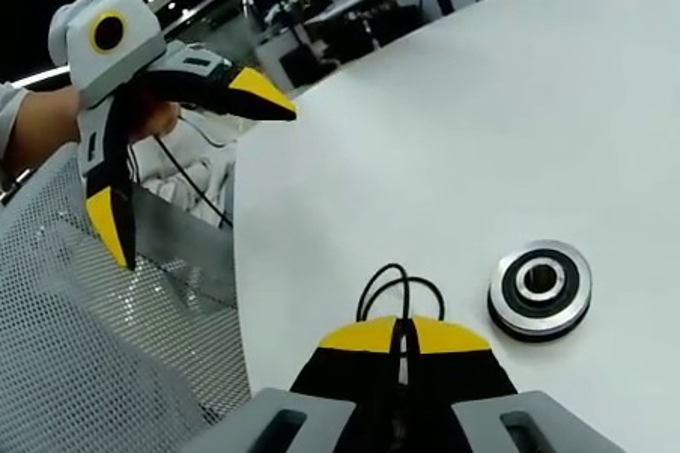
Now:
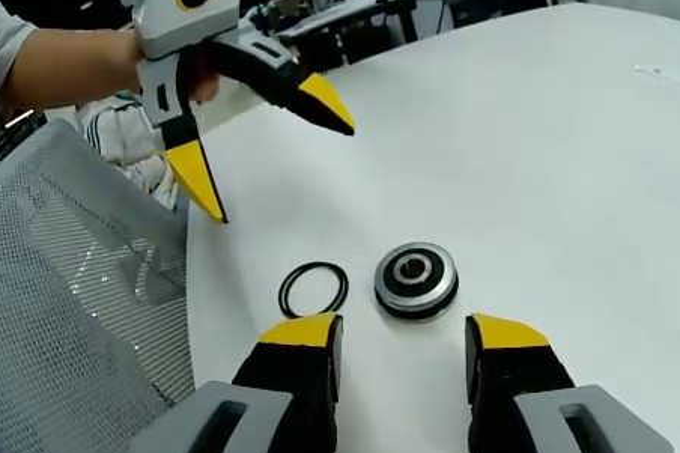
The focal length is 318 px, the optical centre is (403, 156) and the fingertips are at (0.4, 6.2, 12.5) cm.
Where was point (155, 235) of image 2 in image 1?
[196, 253]
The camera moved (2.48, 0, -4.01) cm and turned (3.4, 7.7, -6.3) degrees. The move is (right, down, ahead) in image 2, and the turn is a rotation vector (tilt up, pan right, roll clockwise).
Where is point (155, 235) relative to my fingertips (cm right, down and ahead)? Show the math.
In image 1: (196, 253)
Lens distortion: too large to triangulate
Depth by eye ≈ 22.7 cm
Right of the camera ≈ -23.5 cm
Down from the camera ≈ 7.4 cm
From the fingertips = (right, down, depth) - fingertips = (-23.5, 7.4, 22.7) - (0.4, 6.2, 12.5) = (-23.9, 1.2, 10.2) cm
Is that point where the fingertips would close? no
